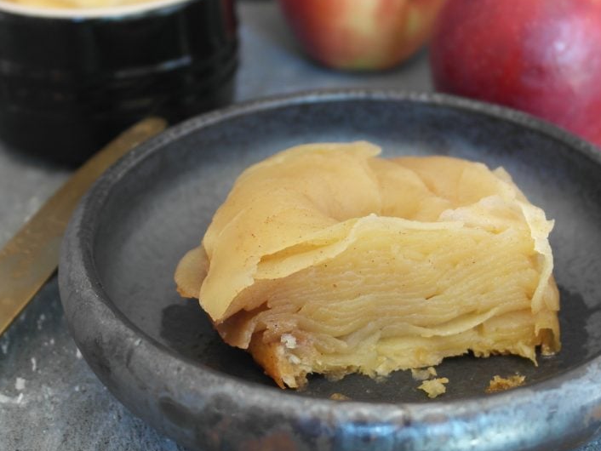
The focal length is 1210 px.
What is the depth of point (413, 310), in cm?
29.6
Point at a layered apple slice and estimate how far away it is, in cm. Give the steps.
Position in the image: (373, 265)
Opposite edges: (182, 261), (550, 268)
Size in pixels = sqrt((550 - 182)**2 + (268 - 261)**2) = 368 px
Physical size ~ 9.0 cm
Depth = focal length * physical size / size in pixels = 1210 * 9.0 / 368 = 29.6 cm
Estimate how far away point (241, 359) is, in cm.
29.7
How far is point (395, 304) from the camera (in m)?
0.296
